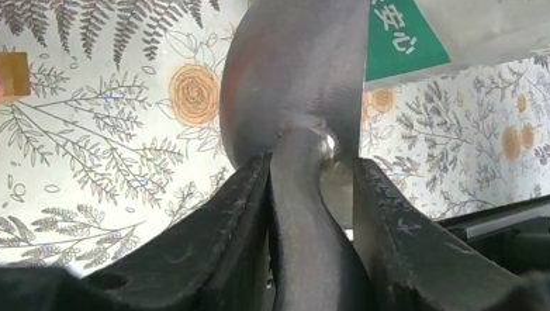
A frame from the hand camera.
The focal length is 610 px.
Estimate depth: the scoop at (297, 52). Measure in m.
0.153 m
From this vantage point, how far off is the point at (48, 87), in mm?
335 mm
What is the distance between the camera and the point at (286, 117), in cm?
15.2 cm
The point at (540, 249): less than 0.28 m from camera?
No
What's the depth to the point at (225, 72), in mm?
167 mm
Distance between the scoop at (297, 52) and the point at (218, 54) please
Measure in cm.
26.1 cm
